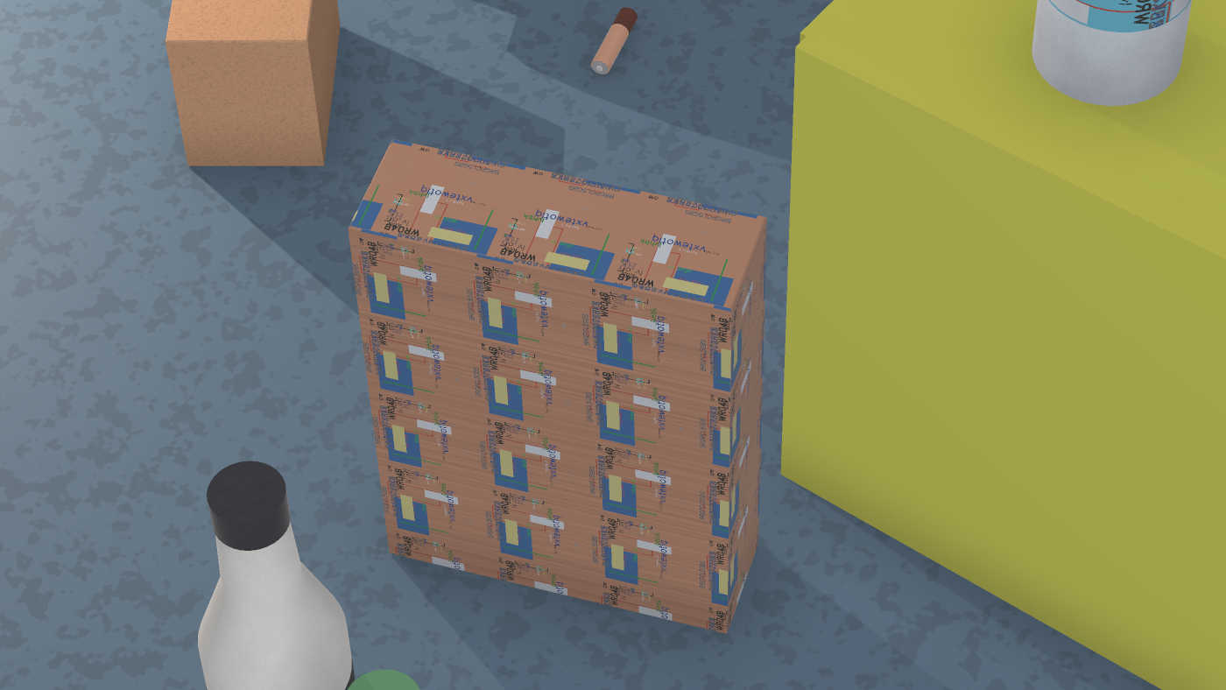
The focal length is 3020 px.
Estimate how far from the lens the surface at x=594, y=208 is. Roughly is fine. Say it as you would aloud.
One hundred twenty-five centimetres

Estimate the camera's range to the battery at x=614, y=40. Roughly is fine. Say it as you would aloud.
One hundred sixty-two centimetres

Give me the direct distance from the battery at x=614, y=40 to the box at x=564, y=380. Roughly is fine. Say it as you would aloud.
Thirty-nine centimetres

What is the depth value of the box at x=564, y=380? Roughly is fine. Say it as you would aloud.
One hundred twenty-seven centimetres

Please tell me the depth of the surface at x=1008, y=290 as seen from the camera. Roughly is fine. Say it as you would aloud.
One hundred twenty-four centimetres

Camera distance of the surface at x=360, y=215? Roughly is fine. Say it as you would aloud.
One hundred twenty-five centimetres

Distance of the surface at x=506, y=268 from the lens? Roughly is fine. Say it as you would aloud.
One hundred twenty-three centimetres

